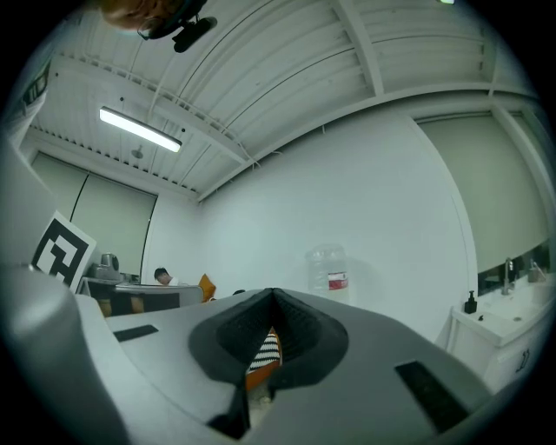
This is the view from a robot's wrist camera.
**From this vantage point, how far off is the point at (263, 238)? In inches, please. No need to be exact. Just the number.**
59

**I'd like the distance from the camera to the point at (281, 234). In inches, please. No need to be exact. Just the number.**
53

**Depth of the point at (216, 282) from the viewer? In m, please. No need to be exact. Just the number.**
1.86

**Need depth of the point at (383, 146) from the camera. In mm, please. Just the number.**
888

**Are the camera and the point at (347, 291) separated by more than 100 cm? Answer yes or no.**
No.

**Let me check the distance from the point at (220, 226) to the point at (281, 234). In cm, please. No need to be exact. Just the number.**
132

